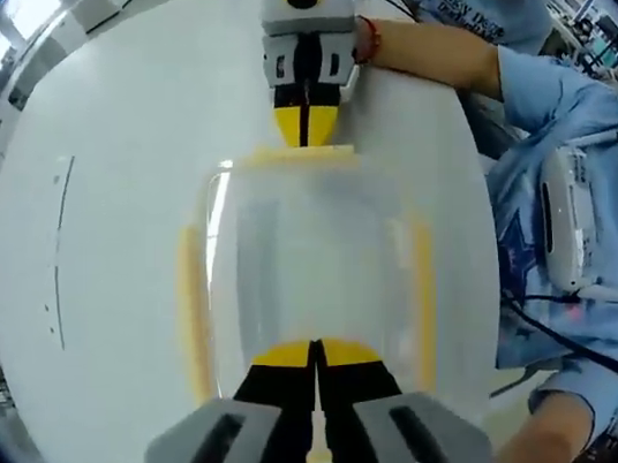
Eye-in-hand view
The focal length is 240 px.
The distance between the lens and the white table located at (108, 237) is 202 mm.
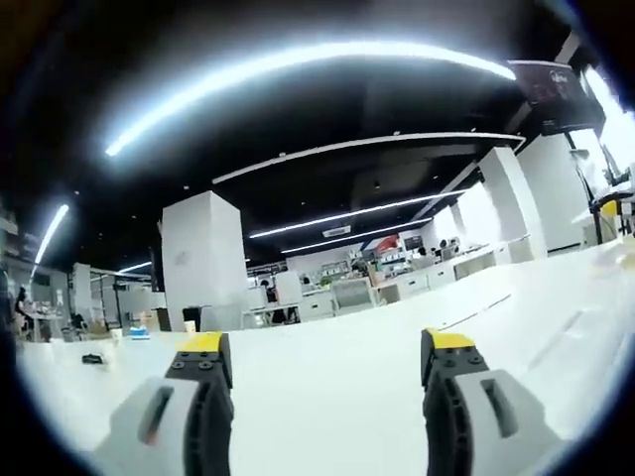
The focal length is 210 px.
The distance between the lens and the point at (238, 168) is 2878 mm.
